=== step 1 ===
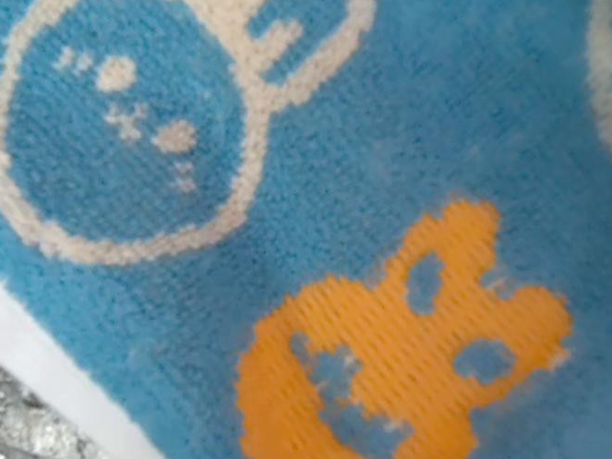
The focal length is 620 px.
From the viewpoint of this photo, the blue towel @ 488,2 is 0.097 m away.
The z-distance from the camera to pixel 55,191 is 0.106 m.
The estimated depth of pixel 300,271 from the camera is 0.105 m.
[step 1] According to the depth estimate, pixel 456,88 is 0.099 m from the camera.
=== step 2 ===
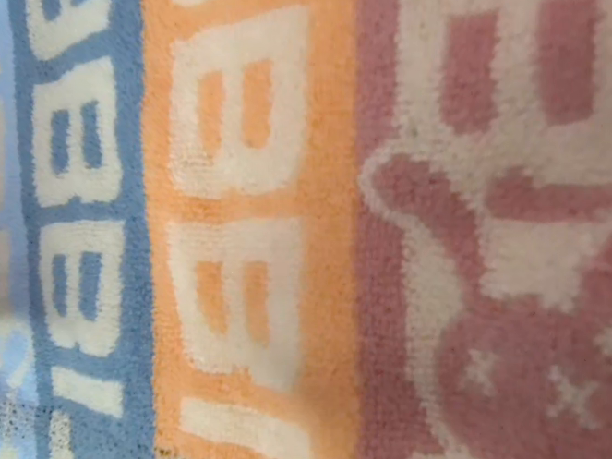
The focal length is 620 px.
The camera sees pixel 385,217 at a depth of 0.111 m.
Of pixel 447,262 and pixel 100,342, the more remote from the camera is pixel 100,342.
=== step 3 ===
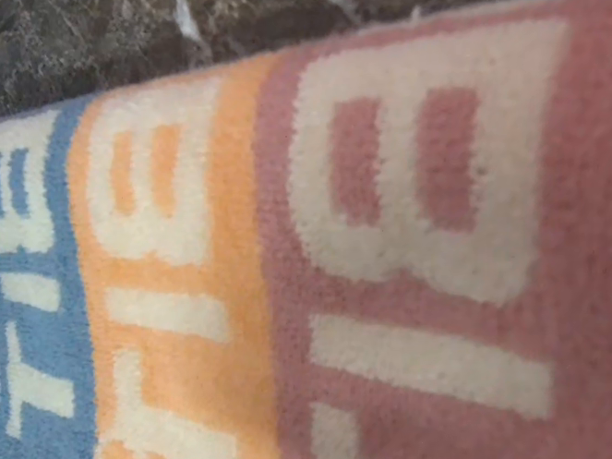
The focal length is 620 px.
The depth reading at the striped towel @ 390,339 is 0.096 m.
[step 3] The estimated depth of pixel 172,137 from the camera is 0.130 m.
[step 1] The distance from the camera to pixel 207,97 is 0.102 m.
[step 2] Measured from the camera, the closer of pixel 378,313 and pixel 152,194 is pixel 378,313.
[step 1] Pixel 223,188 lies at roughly 0.103 m from the camera.
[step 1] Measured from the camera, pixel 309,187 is 0.103 m away.
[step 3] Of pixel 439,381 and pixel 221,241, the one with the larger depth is pixel 221,241.
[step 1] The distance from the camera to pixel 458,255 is 0.102 m.
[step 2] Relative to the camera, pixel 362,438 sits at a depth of 0.115 m.
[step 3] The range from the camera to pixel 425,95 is 0.089 m.
